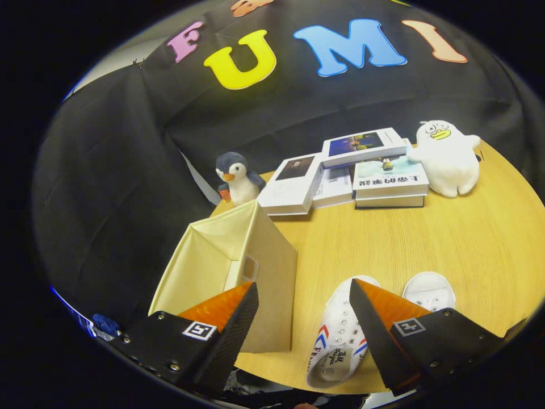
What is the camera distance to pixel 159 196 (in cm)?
94.3

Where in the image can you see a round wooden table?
[445, 239]

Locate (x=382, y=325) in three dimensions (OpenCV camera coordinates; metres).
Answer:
(0.052, 0.071, 0.062)

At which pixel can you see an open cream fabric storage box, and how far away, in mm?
[269,255], 291 mm

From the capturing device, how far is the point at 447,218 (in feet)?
0.83

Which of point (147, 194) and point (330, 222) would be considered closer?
point (330, 222)

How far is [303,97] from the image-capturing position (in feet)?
2.11

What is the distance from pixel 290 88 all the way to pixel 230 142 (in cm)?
45.1

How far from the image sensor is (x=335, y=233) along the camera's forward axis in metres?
0.40

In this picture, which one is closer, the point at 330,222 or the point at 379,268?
the point at 379,268

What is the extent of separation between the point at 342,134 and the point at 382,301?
0.78 m

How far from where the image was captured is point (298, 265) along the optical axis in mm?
379

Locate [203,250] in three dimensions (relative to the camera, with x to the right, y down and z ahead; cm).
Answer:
(-16.9, 12.3, 41.4)

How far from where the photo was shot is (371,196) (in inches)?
14.35

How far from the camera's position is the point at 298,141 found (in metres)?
0.81

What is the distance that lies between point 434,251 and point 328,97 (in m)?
0.70

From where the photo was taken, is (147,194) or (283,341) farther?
(147,194)

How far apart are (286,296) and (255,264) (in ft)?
0.38

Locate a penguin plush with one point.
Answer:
[236,178]

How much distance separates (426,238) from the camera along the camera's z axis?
0.26 metres

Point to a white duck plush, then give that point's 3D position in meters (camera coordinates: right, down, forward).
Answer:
(445, 157), at (0.347, -0.121, 0.248)

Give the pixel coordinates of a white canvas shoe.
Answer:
[338,335]
